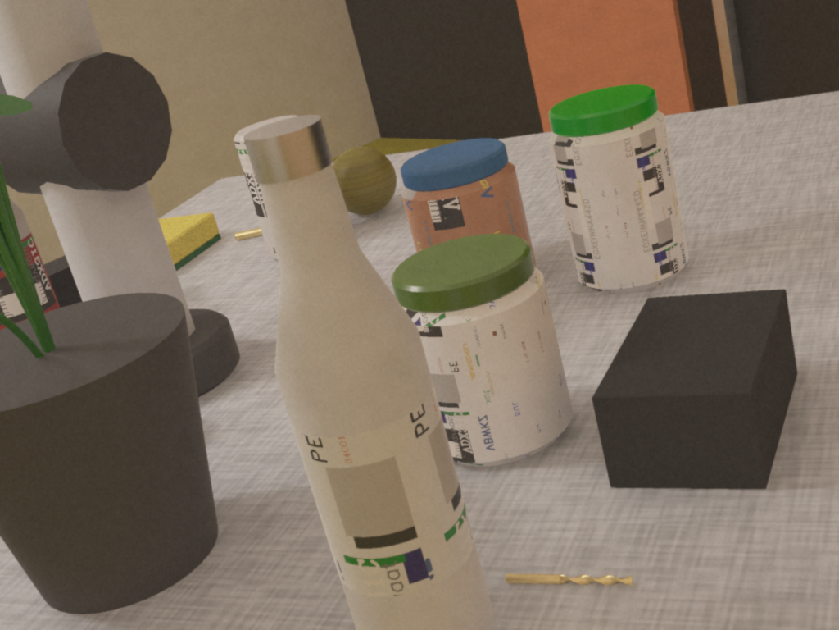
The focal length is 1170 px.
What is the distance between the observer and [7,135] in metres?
0.778

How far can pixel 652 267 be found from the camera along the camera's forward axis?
2.640 feet

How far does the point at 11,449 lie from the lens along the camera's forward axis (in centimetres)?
54.4

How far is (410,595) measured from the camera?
0.478 m

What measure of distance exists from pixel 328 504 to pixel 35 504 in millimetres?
173

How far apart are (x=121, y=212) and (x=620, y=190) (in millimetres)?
338

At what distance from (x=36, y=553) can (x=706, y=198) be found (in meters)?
0.608

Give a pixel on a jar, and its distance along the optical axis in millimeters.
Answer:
(487,346), 607 millimeters

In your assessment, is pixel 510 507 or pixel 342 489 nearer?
pixel 342 489

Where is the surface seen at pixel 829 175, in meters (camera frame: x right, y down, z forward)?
(0.329, -0.112, 0.942)

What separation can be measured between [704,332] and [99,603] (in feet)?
1.111

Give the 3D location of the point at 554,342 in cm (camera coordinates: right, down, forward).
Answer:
(7.3, 1.5, 63.7)

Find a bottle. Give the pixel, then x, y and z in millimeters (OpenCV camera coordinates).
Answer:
[363,404], at (-21, 34, 447)

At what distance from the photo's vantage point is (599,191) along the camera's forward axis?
787 millimetres

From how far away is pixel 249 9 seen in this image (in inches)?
185.95

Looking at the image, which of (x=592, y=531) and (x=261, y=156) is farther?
(x=592, y=531)

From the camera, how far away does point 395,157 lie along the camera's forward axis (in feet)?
4.470

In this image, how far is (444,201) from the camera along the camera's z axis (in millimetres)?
844

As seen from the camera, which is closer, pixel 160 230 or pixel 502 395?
pixel 502 395
